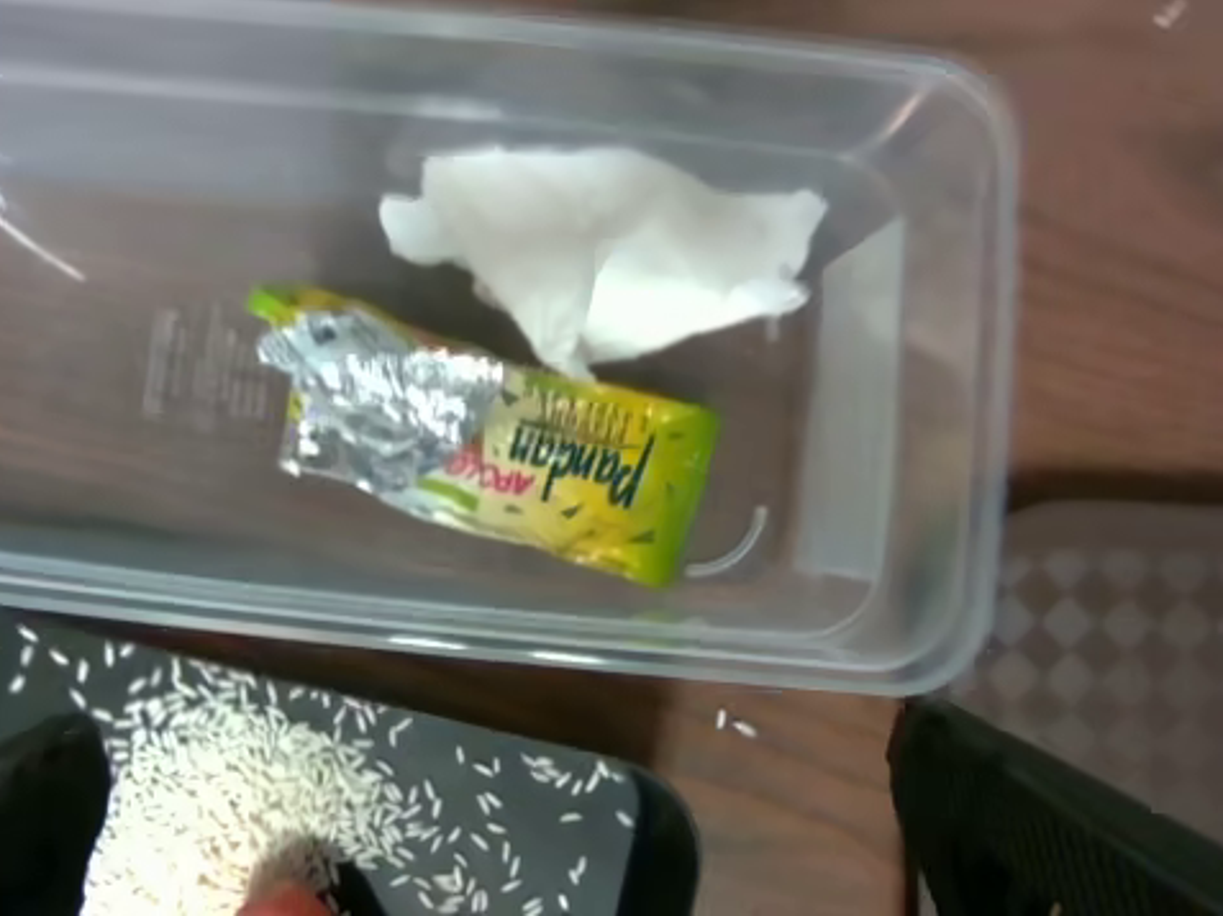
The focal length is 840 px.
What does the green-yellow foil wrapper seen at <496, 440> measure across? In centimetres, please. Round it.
Approx. 5cm

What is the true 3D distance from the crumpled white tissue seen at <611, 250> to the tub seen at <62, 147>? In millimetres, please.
Approx. 176mm

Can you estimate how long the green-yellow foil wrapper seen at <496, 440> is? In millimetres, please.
Approx. 124mm

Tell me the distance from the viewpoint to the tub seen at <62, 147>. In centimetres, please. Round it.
Approx. 26cm

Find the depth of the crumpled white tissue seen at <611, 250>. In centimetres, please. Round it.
Approx. 21cm

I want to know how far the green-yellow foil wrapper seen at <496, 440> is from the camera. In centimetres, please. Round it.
Approx. 25cm

